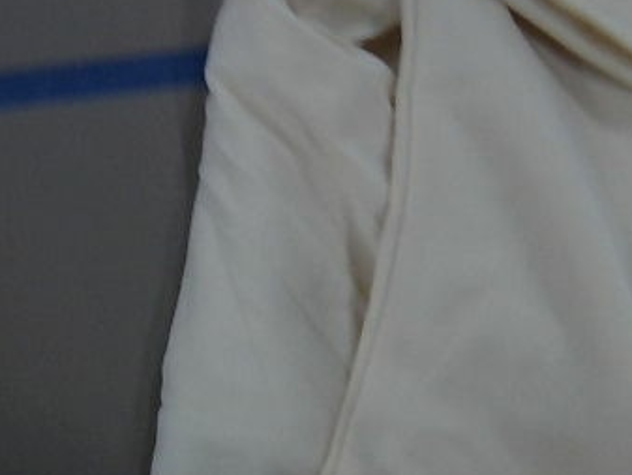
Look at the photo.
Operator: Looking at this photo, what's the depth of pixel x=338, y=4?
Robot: 24 cm, roughly.
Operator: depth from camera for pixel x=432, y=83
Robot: Roughly 23 cm.
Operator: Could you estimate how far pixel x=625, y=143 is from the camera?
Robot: 23 cm or so.
